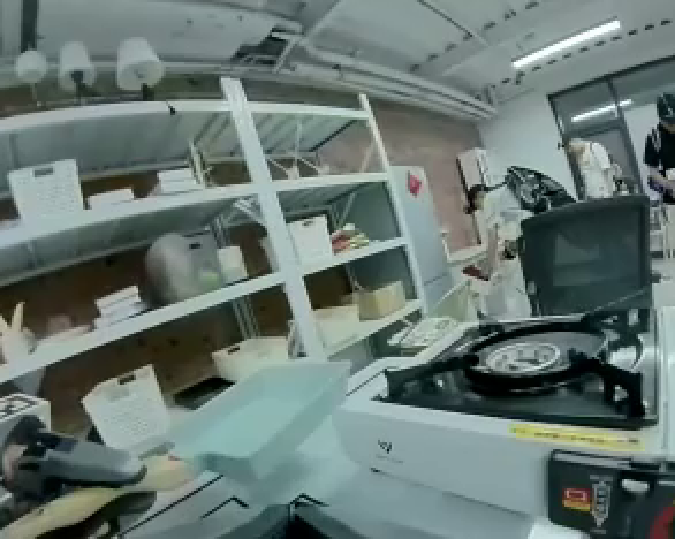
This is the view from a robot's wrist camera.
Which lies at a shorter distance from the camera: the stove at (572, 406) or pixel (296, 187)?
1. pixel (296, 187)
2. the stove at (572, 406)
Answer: 2
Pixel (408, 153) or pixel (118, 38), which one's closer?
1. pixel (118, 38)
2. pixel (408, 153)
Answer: 1
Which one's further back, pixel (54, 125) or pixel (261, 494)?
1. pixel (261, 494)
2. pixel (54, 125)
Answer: 2
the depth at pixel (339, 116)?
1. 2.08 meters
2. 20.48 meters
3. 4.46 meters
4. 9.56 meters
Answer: 1
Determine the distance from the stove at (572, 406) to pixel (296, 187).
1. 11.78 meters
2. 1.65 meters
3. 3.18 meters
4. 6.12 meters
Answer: 2
